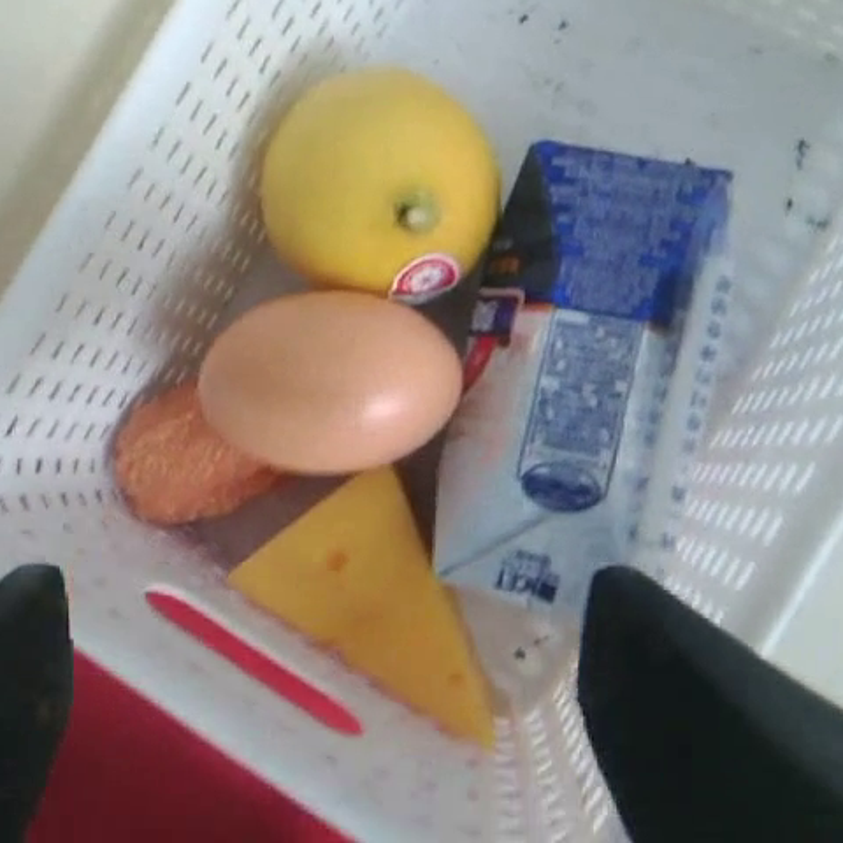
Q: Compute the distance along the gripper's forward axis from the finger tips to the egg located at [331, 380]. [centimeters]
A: 6.8
